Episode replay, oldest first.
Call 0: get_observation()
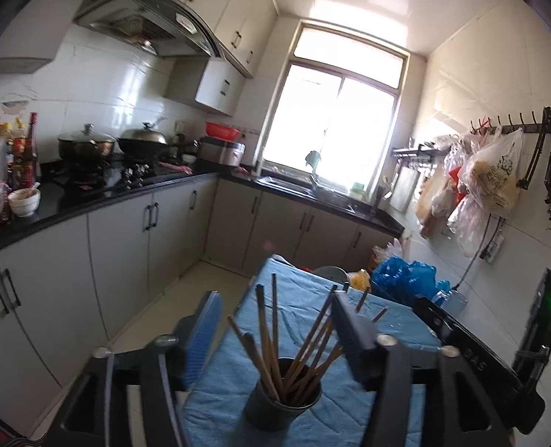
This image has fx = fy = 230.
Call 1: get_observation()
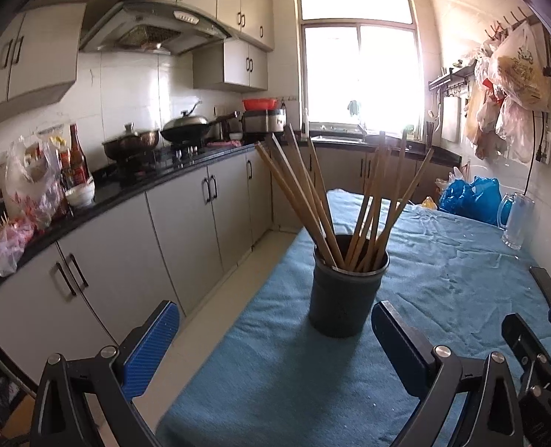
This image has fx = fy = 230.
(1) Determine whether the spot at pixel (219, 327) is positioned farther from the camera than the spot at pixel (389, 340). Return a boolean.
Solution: True
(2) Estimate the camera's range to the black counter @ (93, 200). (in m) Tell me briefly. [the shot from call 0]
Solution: Roughly 0.60 meters.
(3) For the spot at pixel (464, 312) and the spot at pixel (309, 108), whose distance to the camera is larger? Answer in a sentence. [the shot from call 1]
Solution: The spot at pixel (309, 108) is the farther one.
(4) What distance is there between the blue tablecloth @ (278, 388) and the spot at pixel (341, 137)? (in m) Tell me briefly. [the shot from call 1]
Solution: Close to 2.01 meters.
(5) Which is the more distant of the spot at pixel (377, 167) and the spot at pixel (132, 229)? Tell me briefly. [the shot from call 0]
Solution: The spot at pixel (377, 167), I'd say.
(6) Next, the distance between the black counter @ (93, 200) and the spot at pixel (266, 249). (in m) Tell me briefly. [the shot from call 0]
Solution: Looks like 1.31 meters.
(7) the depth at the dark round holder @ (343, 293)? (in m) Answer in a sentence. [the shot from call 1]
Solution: Its depth is about 0.21 meters.
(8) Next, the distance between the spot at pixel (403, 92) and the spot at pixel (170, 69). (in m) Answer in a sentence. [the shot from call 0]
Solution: That's roughly 2.04 meters.
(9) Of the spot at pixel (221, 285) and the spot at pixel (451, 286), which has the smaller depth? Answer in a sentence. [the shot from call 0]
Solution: The spot at pixel (451, 286) is closest.
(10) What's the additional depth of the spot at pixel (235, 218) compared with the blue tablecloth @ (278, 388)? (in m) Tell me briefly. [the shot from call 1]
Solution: About 1.23 meters further away.
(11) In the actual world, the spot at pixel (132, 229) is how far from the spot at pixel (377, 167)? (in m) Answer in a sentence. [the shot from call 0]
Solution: My estimate is 2.03 meters.
